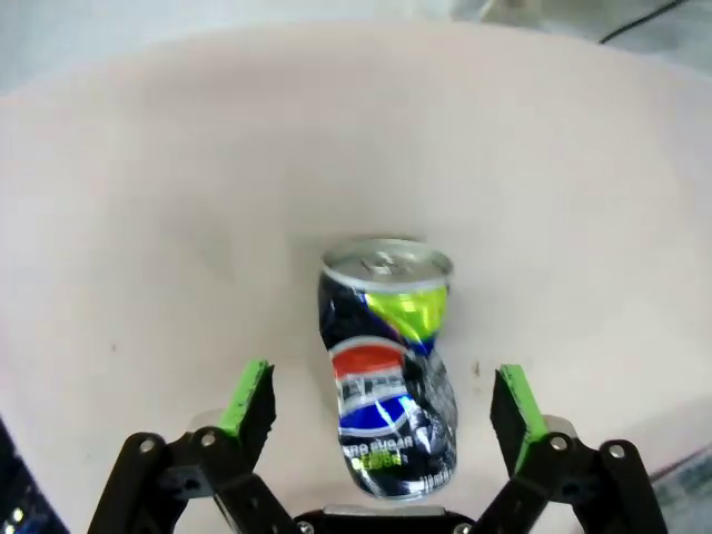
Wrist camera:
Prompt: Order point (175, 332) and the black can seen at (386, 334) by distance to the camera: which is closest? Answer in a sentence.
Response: Point (175, 332) and the black can seen at (386, 334) differ in depth, and the closer of them is the black can seen at (386, 334).

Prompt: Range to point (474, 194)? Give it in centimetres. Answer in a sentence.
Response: The distance between the lens and point (474, 194) is 18.1 centimetres.

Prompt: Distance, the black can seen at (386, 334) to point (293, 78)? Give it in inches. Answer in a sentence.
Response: The direct distance between the black can seen at (386, 334) and point (293, 78) works out to 4.6 inches.

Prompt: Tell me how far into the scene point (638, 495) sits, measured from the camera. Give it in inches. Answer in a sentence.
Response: Point (638, 495) is at a depth of 2.7 inches.

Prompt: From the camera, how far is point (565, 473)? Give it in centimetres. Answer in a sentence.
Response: Point (565, 473) sits 8.6 centimetres from the camera.

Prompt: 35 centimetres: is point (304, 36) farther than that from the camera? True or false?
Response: false

